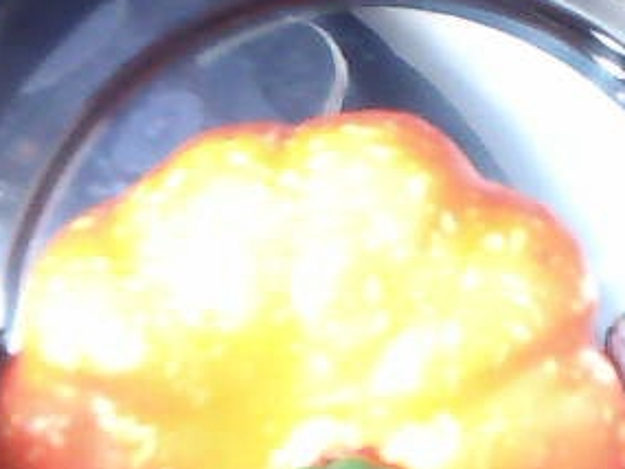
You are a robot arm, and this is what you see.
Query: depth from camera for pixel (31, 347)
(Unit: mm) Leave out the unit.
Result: 110
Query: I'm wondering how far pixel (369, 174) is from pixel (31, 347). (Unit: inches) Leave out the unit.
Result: 1.6
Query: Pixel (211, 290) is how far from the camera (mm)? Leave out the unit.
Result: 105
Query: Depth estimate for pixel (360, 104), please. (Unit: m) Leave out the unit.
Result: 0.179
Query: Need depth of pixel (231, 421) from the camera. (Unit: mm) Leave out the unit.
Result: 107
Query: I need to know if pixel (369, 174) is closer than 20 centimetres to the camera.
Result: Yes
